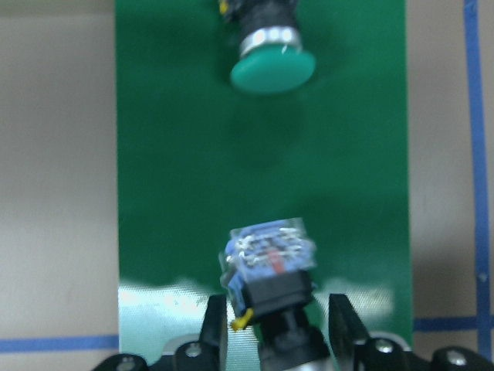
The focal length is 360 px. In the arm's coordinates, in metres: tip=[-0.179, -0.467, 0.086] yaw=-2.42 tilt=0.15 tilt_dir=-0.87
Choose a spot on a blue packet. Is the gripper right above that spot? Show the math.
Blue packet: pixel (269, 259)
Going straight down, the gripper lands at: (276, 315)
Offset right in the image ≈ -0.004 m
Offset up in the image ≈ 0.026 m
Image right, in the arm's axes = (cos(yaw), sin(yaw)) = (cos(-2.42), sin(-2.42)) = (-0.751, -0.661)
Image up, in the arm's axes = (-sin(yaw), cos(yaw)) = (0.661, -0.751)
Move = offset right * image right + offset up * image up = -0.004 * (-0.751, -0.661) + 0.026 * (0.661, -0.751) = (0.020, -0.017) m
Goal = tip + move = (-0.179, -0.467) + (0.020, -0.017) = (-0.159, -0.484) m
Distance to move = sqrt(0.020^2 + (-0.017)^2) = 0.026 m
Lined up (within 0.02 m)? 0.026 >= 0.02, so no
